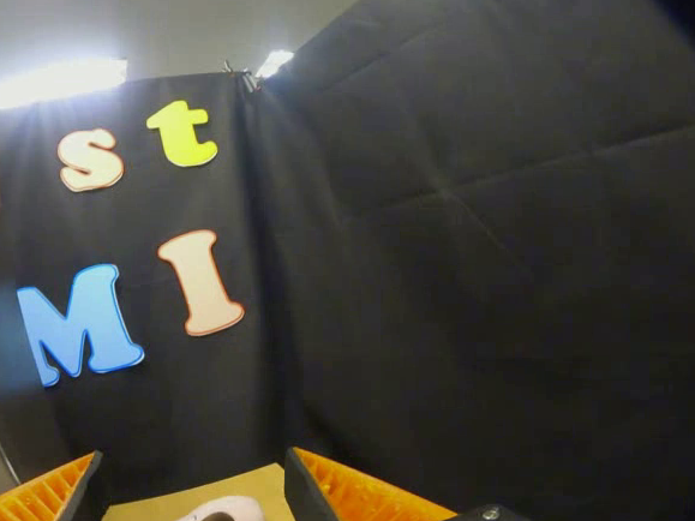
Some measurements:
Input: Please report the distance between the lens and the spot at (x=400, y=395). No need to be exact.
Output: ~796 mm
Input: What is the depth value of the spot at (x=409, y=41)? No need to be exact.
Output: ~707 mm
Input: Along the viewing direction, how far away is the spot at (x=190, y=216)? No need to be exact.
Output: ~945 mm
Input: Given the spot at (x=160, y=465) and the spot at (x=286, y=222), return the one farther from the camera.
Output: The spot at (x=286, y=222)
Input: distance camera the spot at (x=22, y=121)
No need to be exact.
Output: ~776 mm
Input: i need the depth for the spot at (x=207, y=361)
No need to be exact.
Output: ~846 mm
